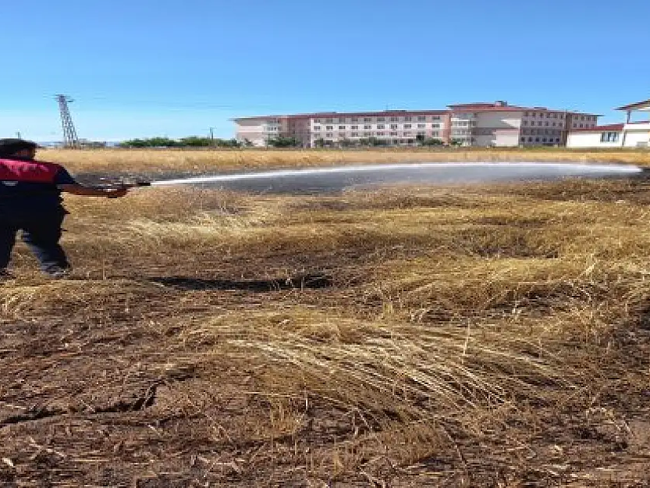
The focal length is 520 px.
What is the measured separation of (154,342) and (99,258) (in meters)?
3.06

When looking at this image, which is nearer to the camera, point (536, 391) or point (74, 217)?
point (536, 391)

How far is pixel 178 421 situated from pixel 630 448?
2.10m

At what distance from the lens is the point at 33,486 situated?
210cm

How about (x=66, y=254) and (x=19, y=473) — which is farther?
(x=66, y=254)

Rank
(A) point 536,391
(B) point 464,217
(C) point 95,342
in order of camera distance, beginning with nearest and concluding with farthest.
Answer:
(A) point 536,391 < (C) point 95,342 < (B) point 464,217

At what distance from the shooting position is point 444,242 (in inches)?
256

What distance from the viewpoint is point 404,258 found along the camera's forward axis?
5775 mm

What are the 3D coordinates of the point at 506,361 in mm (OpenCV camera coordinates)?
(1083, 696, 3040)

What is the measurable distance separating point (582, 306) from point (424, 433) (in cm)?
226

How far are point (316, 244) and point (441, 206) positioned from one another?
3956mm

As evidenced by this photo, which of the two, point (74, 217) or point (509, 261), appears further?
point (74, 217)

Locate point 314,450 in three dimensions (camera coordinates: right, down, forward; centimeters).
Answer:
(-4, 92, 230)

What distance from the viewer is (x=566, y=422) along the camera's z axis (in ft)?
8.12

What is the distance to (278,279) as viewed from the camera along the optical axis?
16.8 feet

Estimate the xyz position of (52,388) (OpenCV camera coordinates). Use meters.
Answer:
(-1.47, 0.78, 2.86)

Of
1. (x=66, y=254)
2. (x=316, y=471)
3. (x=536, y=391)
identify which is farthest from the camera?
(x=66, y=254)

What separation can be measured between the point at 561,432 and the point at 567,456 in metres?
0.20

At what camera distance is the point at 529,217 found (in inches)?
321

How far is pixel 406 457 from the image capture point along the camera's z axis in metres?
2.22

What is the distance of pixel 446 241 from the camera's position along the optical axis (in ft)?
21.4

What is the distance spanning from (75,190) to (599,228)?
634cm

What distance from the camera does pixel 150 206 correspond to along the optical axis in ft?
30.8
